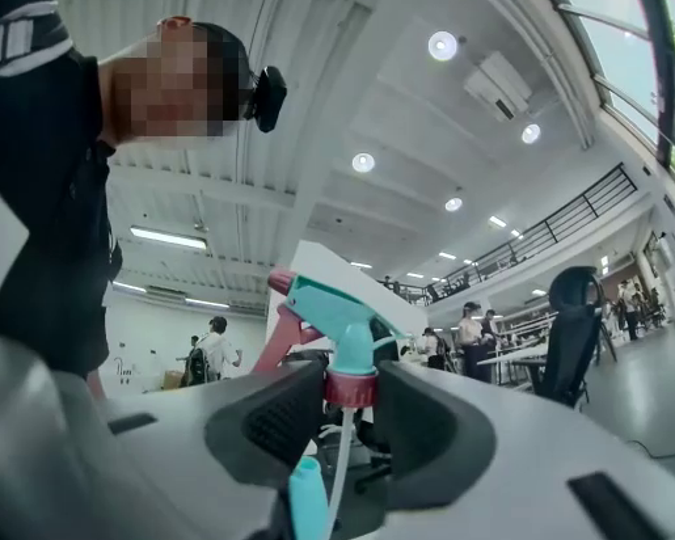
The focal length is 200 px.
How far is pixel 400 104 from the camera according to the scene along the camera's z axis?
3.122 meters

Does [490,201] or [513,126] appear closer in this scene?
[513,126]

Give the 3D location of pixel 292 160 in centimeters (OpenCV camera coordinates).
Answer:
(-44.2, -105.6, 175.5)

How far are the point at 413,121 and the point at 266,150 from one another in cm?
354.4

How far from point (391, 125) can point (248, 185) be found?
341.0 centimetres

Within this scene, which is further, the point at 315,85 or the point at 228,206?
the point at 228,206

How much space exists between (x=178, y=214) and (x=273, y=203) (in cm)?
155.3

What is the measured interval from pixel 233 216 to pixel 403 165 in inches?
161.09

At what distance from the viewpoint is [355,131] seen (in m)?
3.707

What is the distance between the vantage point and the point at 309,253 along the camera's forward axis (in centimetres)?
429.9

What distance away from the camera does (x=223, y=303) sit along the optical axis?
16.156 feet

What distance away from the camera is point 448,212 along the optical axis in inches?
214.37

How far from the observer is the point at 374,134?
3772 mm

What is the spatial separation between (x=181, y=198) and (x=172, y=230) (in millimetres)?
774

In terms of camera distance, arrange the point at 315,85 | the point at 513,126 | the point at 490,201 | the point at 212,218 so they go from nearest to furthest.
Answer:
1. the point at 315,85
2. the point at 212,218
3. the point at 513,126
4. the point at 490,201

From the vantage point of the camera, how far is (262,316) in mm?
5426

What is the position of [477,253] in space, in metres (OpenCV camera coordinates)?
(4.617, -0.526, 5.640)

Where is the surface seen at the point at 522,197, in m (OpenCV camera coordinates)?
(5.033, -1.986, 3.946)

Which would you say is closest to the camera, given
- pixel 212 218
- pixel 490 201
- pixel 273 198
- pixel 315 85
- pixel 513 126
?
pixel 315 85

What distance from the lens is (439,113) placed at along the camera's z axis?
3187 mm

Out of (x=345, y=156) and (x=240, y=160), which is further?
(x=345, y=156)

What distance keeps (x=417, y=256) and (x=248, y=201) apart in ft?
20.021

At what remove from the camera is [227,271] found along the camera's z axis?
3.619 meters
